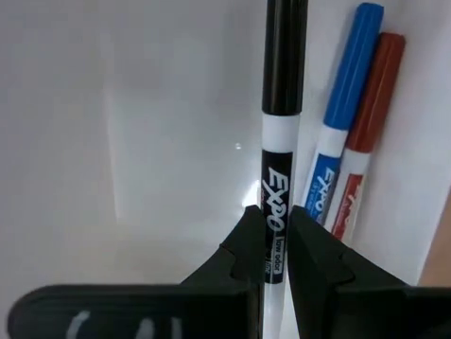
Input: If you numbered the black marker at (286, 12) and the red marker at (370, 120) from left to right, which would get number 1: the black marker at (286, 12) or the red marker at (370, 120)?
Output: the black marker
Input: If this photo were flipped left to right, which half would the red marker at (370, 120) appear in, left or right?
Output: left
Input: Moving straight at a fixed speed, which of the red marker at (370, 120) or the black marker at (286, 12) would take the camera more seconds to touch?
Output: the red marker
Input: Does the black marker at (286, 12) miss out on being the less distant of it and the blue marker at (342, 106) from the lens?
Output: no
